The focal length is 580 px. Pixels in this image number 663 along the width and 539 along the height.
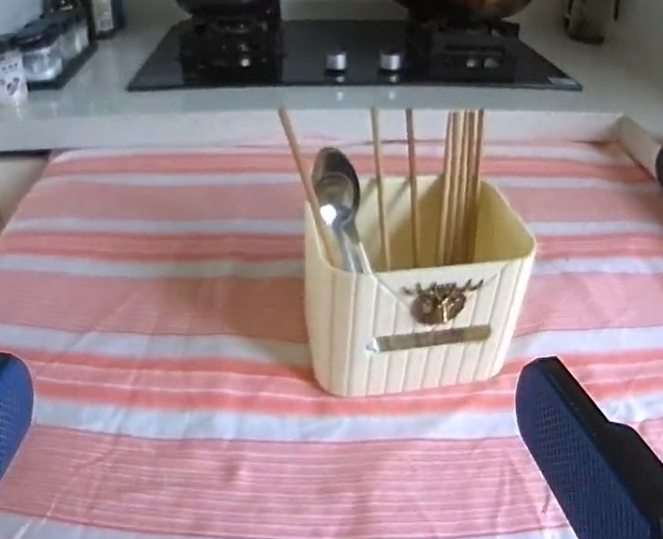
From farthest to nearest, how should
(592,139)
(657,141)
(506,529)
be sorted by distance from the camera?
(592,139) > (657,141) > (506,529)

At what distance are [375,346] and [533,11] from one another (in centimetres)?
118.6

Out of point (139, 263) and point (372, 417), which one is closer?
point (372, 417)

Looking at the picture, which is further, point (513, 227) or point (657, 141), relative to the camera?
point (657, 141)

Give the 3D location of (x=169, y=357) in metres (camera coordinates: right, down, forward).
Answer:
(-0.136, 0.077, 0.476)

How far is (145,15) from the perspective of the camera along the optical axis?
3.957 ft

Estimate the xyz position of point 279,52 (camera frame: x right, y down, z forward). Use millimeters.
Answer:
(-88, -386, 978)

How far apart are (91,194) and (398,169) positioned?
404 mm

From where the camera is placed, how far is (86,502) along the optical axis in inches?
14.16

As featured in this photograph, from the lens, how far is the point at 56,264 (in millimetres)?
568

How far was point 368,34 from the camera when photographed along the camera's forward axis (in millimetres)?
1107

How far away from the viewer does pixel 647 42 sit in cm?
102.8

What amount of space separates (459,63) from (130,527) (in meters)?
0.896

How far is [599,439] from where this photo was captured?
87 mm

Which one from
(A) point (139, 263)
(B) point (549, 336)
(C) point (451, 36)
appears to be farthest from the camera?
(C) point (451, 36)

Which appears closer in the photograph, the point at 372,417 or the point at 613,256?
the point at 372,417

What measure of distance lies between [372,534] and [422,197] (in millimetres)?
278

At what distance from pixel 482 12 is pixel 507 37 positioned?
0.316 feet

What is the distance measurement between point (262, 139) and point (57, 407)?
494 millimetres

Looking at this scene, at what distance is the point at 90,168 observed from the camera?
74.0 cm

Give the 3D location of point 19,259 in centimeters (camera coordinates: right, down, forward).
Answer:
(-34.1, -0.4, 57.1)

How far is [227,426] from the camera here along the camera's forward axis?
427mm

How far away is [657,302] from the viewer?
0.545m
